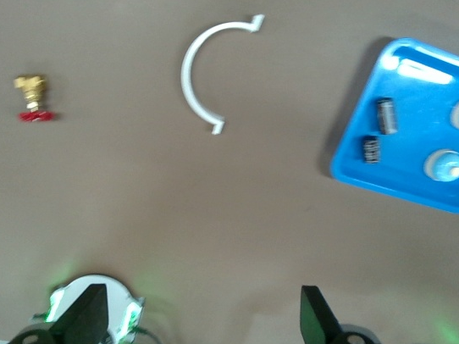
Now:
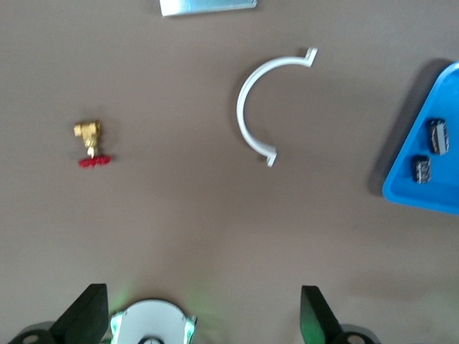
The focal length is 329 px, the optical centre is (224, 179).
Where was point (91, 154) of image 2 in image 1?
[32, 108]
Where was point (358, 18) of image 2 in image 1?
out of view
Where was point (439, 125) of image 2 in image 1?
[387, 104]
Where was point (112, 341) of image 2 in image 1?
[49, 314]
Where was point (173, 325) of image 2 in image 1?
[115, 303]
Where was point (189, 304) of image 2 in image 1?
[136, 284]
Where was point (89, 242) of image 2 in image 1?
[31, 206]
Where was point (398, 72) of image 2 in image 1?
[345, 46]
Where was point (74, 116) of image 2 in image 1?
[18, 69]
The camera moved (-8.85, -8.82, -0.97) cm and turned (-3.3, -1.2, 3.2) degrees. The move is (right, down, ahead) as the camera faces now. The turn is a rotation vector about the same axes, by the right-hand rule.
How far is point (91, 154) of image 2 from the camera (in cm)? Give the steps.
In image 1: (32, 108)
Lens distortion: small
Without the rotation = (32, 108) rotated by (3.3, 1.2, -3.2) degrees = (34, 100)
Disparity in x = 34 - 91 = -57 px
Pixels from centre = 34 - 224 = -190 px
Depth = (focal length * move right - pixels from centre * move ahead) / disparity = (329 * (-8.85) - (-190) * (-0.97)) / (-57) = (-2911.65 - 184.3) / (-57) = -3095.95 / (-57) = 54.3 cm
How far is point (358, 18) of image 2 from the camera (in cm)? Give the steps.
In image 1: out of view, so can't triangulate
Depth by eye ~ 50.3 cm
